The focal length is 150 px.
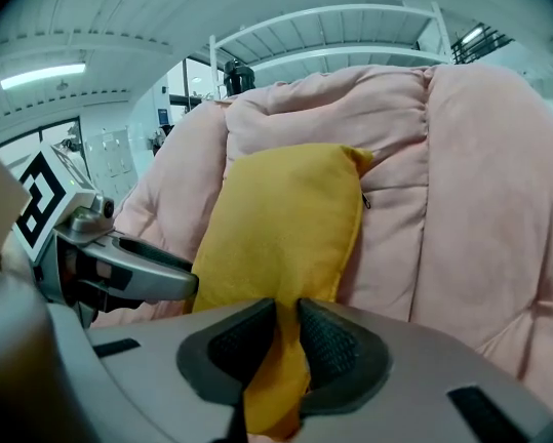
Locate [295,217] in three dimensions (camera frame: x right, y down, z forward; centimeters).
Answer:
(1.5, -0.3, 12.1)

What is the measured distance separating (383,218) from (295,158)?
0.396 ft

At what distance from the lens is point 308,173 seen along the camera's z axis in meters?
0.127

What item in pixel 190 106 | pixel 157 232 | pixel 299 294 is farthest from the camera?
pixel 190 106

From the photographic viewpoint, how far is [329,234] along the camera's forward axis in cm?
11.9

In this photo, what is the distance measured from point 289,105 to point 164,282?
0.268 meters

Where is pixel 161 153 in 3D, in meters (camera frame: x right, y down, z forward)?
(-0.243, -0.142, 0.272)

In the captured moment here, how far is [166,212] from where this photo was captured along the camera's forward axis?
26.2cm

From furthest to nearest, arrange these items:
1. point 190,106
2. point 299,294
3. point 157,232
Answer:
point 190,106 → point 157,232 → point 299,294

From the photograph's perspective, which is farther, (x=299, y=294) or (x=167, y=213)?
(x=167, y=213)

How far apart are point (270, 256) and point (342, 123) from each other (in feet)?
0.589

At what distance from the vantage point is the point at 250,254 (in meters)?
0.125

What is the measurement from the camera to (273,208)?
0.413 ft

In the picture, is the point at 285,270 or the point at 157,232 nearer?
the point at 285,270

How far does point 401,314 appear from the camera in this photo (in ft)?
0.389

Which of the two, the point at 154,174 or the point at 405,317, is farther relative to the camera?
the point at 154,174

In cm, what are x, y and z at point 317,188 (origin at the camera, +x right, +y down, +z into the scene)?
(3.4, -2.8, 12.6)

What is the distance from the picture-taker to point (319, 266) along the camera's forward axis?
0.372ft

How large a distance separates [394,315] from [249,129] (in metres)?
0.327

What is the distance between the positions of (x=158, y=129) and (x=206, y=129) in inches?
175.17

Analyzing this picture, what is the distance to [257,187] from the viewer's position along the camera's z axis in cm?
13.5

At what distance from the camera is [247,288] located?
0.119 metres

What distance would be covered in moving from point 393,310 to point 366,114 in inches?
8.98
